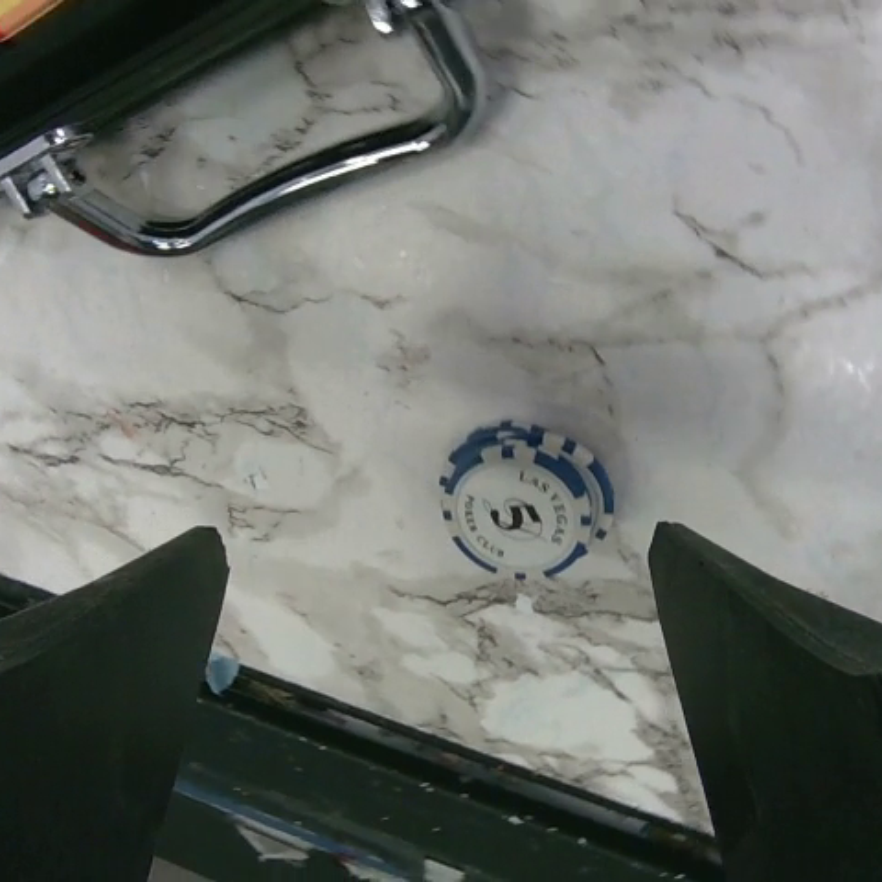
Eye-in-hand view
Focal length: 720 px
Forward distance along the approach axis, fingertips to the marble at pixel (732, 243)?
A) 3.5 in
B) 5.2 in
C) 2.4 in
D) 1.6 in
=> C
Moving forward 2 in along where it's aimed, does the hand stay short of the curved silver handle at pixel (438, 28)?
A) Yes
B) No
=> A
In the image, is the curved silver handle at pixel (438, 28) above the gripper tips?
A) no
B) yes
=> B
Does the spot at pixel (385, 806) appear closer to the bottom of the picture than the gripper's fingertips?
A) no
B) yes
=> B
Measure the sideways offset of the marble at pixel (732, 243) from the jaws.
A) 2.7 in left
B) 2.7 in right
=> B
